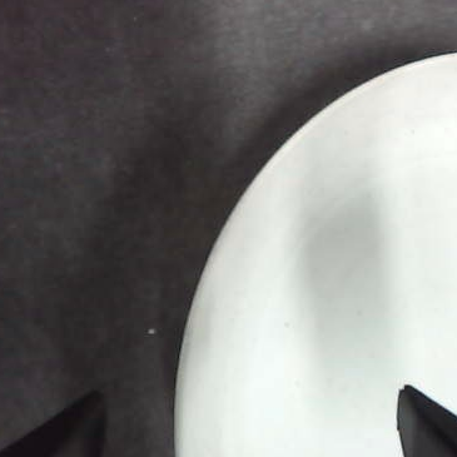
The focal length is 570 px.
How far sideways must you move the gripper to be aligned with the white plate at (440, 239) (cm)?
6.2 cm right
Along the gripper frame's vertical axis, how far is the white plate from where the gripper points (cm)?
1.3 cm up
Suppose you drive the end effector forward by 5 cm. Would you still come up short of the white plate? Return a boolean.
true
